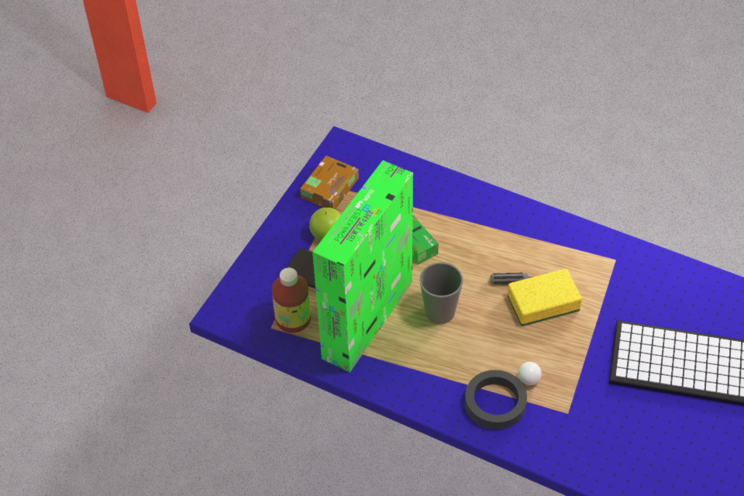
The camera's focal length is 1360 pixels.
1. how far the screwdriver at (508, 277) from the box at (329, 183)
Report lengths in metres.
0.40
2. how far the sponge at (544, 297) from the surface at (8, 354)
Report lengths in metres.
1.55
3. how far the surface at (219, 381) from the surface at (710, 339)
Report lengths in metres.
1.35
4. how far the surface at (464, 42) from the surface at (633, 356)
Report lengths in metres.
1.87
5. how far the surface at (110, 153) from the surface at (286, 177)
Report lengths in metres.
0.50
